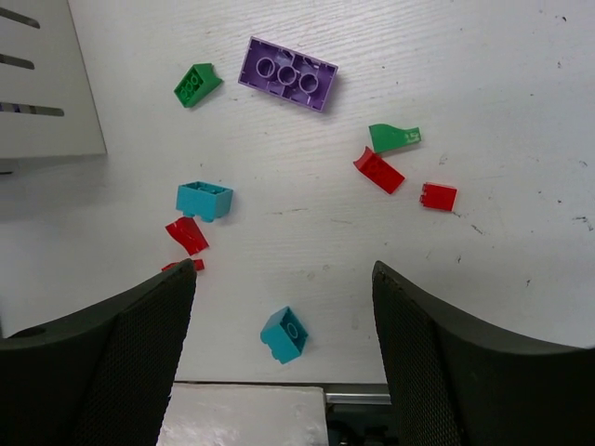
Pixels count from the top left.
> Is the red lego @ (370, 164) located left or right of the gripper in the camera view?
right
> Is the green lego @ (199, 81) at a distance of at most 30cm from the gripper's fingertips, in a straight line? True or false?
true
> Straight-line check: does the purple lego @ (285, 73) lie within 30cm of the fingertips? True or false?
true
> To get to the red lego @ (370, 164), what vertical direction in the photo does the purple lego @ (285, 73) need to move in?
down
